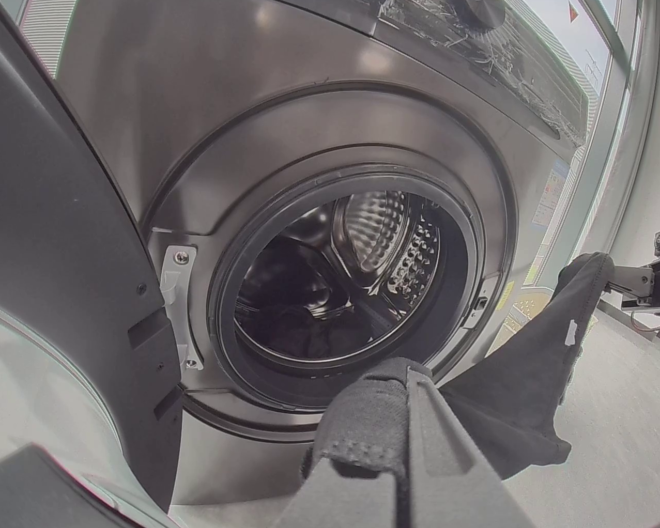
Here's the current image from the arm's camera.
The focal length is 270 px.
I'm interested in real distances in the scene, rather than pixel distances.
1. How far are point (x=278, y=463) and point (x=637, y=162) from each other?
100.3in
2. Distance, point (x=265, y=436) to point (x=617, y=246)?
98.8in
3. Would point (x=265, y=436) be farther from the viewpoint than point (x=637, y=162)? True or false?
false
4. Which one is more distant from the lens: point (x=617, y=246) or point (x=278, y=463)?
point (x=617, y=246)
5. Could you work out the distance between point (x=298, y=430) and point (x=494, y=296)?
13.7in
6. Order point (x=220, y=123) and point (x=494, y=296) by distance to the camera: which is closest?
point (x=220, y=123)
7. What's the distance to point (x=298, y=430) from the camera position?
13.8in
